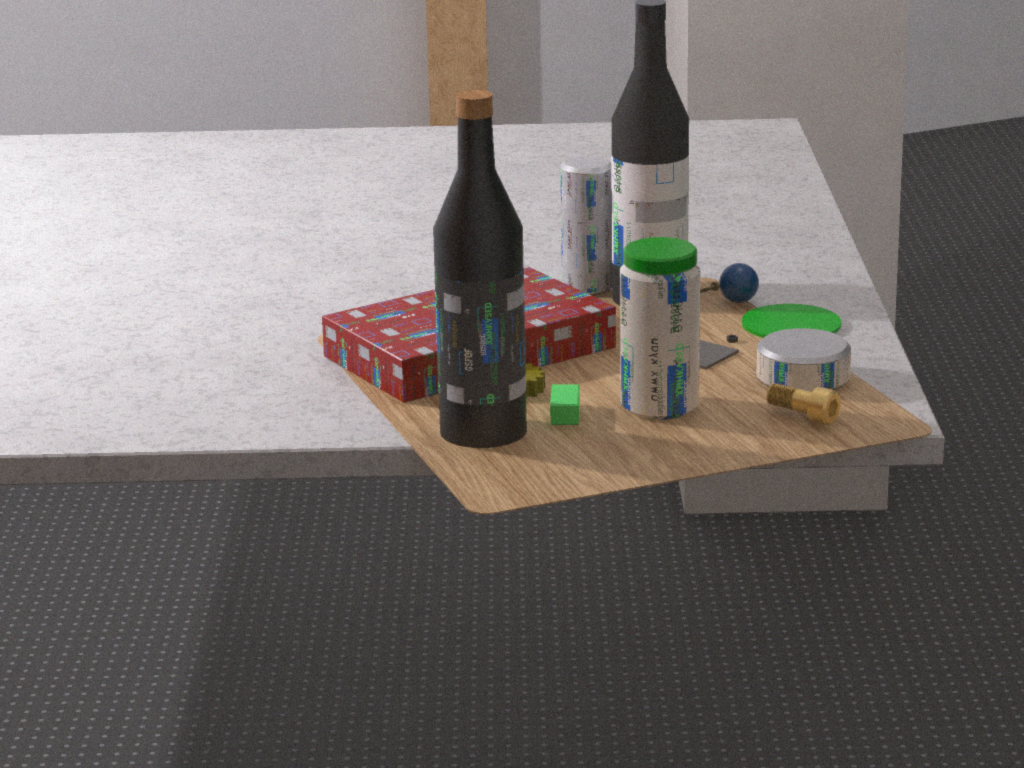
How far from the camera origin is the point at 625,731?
293.1cm

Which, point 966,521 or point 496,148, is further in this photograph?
point 966,521

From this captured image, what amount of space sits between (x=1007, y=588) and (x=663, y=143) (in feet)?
4.162

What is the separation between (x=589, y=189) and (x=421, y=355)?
31.6 cm

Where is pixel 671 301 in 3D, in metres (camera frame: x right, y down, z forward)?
(0.137, -0.071, 2.009)

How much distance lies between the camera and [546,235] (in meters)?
2.554

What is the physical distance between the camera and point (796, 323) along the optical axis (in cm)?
226.4

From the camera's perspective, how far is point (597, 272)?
7.710 ft

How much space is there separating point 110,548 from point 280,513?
0.266 meters

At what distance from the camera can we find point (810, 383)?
6.875 feet

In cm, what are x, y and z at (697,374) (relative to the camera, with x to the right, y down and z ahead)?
(16.3, -0.8, 205.7)

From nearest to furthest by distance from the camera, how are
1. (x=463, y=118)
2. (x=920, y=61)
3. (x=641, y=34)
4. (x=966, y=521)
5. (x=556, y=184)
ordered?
(x=463, y=118)
(x=641, y=34)
(x=556, y=184)
(x=966, y=521)
(x=920, y=61)

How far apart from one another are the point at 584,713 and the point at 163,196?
0.848m

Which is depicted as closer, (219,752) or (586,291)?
(586,291)

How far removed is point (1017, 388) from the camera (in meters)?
3.971

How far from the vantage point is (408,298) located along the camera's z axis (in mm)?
2241

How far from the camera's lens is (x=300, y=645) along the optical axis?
3.162 m
